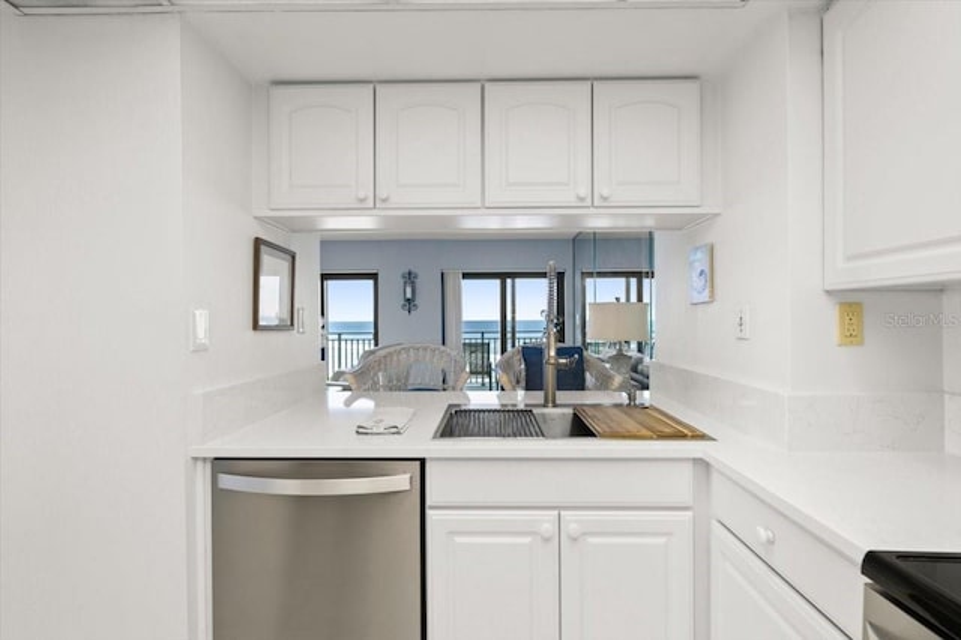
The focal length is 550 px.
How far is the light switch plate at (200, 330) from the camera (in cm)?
158.5
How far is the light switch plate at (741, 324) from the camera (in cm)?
173.9
